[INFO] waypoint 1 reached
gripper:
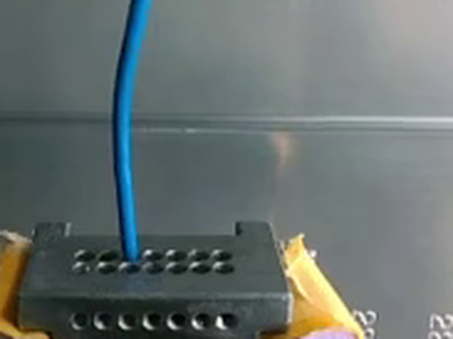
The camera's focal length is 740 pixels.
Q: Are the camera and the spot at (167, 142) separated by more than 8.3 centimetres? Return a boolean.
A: true
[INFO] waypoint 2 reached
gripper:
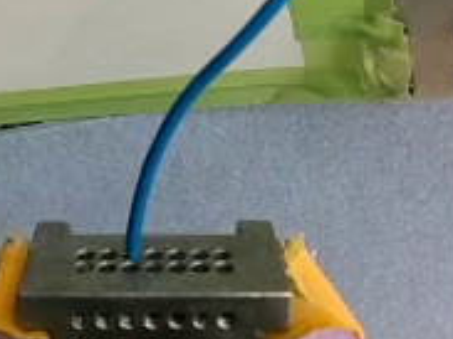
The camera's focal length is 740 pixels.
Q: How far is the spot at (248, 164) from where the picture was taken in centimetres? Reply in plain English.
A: That's 43.8 centimetres.
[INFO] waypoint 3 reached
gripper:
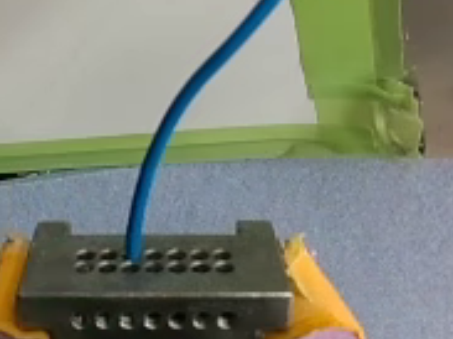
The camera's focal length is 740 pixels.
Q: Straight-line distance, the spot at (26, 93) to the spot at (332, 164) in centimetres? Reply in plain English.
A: About 17.6 centimetres apart.
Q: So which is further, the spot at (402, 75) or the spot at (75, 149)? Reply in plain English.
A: That's the spot at (75, 149).
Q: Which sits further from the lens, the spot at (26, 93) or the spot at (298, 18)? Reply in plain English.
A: The spot at (26, 93), it's more distant.
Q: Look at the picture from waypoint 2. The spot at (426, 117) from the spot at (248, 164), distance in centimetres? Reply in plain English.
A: I'd say 10.0 centimetres.
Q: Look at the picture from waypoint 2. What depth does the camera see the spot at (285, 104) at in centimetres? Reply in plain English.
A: Its depth is about 41.3 centimetres.
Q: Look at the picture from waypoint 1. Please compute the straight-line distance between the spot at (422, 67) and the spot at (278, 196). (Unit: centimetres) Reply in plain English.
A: Just about 4.7 centimetres.
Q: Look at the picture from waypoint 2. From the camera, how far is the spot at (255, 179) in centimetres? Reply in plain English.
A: Looks like 44.3 centimetres.
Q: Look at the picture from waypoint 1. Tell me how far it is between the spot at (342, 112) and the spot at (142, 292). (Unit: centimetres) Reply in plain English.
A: Estimated: 9.7 centimetres.
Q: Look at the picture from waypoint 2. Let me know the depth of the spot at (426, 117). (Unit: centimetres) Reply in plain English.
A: 41.7 centimetres from the camera.
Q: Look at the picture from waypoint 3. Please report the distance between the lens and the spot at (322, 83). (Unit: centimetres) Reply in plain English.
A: Approximately 36.2 centimetres.
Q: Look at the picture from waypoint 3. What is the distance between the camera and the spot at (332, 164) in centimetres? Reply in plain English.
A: About 42.8 centimetres.
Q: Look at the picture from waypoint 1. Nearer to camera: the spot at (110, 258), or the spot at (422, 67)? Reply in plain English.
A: Looks like the spot at (110, 258).
